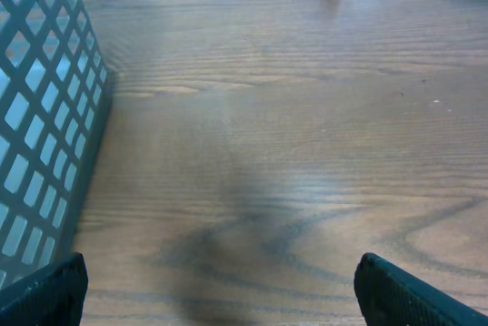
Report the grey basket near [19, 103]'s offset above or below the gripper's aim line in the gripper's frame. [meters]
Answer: The gripper should go 0.021 meters up.
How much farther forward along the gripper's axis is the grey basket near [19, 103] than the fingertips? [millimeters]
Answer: Around 131 millimeters to go.
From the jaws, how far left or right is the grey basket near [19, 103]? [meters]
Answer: Estimate: 0.141 meters to the left.
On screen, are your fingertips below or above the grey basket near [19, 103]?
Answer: In the photo, the fingertips are below the grey basket near [19, 103].
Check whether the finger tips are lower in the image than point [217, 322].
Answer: No.
